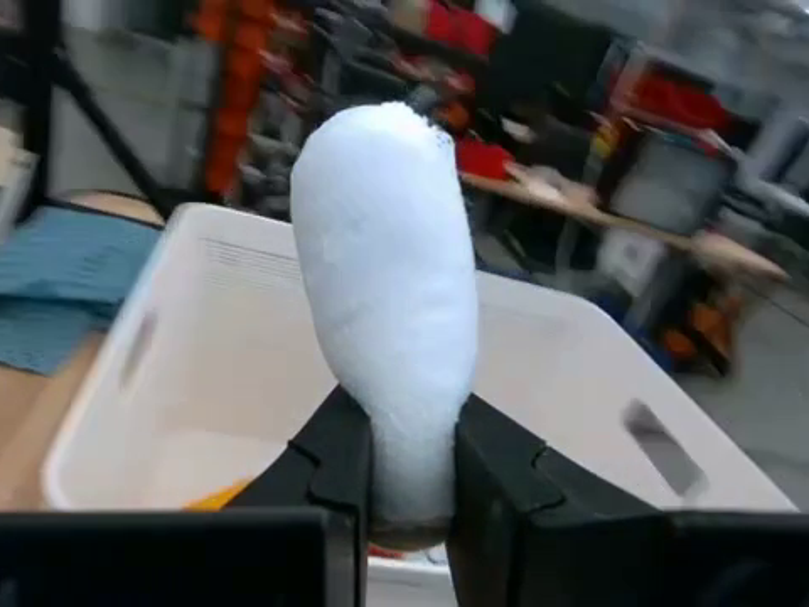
1. Determine whether the white cylinder is narrower than 0.6 inches.
(a) No
(b) Yes
a
2. What's your best estimate of how long the white cylinder is?
(a) 1.9 inches
(b) 6.2 inches
(c) 4.2 inches
(d) 2.8 inches
d
